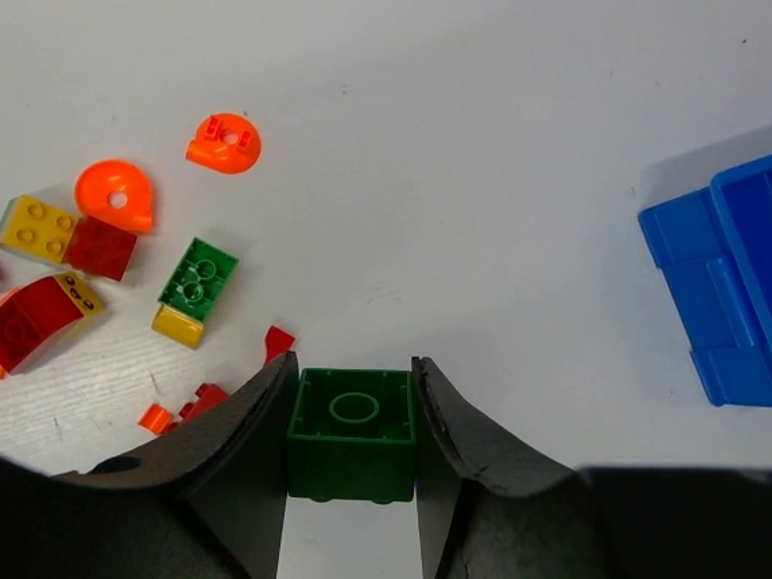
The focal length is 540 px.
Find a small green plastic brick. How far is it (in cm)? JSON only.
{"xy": [351, 435], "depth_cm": 13.1}
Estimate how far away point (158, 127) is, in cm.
38.4
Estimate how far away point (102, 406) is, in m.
0.35
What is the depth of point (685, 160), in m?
0.51
